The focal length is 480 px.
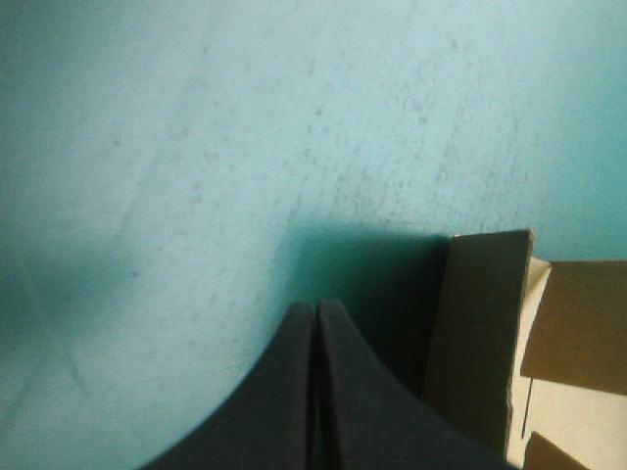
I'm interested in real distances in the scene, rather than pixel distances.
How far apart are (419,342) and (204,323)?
0.133 meters

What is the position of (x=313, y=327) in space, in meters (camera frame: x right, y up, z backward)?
(0.001, -0.025, -0.103)

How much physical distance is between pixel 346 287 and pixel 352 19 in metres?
0.138

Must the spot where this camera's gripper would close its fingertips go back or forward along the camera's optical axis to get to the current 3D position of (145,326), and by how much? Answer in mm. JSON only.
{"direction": "forward", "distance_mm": 73}

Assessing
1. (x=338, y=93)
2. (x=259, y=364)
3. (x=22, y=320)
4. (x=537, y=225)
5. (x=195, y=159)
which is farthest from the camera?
(x=537, y=225)

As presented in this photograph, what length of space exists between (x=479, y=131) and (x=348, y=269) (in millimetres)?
133

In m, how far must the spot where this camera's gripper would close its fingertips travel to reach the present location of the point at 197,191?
0.105

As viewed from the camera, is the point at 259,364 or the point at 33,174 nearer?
the point at 259,364

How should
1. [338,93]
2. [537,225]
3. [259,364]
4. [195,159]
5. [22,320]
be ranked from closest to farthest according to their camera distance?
[259,364] → [22,320] → [195,159] → [338,93] → [537,225]

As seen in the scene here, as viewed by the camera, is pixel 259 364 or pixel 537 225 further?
pixel 537 225

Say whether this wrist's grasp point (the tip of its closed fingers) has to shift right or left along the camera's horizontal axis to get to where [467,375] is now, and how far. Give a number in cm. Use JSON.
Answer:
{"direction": "right", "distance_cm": 7.9}

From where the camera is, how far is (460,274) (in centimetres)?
27.9

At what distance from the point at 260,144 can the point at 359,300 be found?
0.320 ft

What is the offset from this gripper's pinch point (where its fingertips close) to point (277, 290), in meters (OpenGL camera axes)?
(-0.017, -0.006, -0.107)

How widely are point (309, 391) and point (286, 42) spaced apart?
0.586 feet

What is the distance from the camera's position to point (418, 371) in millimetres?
279

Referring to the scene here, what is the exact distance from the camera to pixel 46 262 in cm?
17.4

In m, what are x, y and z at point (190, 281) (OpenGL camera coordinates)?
(-0.050, -0.030, -0.203)

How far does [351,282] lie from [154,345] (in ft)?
0.336

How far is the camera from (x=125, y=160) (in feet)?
0.618

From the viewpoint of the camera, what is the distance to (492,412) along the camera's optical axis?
22.8 cm

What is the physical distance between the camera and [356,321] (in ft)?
0.832

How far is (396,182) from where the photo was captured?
269 mm

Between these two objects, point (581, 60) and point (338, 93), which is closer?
point (338, 93)

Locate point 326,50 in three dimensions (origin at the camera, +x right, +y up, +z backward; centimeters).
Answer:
(0.8, 8.0, -24.2)

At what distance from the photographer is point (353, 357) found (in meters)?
0.089

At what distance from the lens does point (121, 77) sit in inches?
7.37
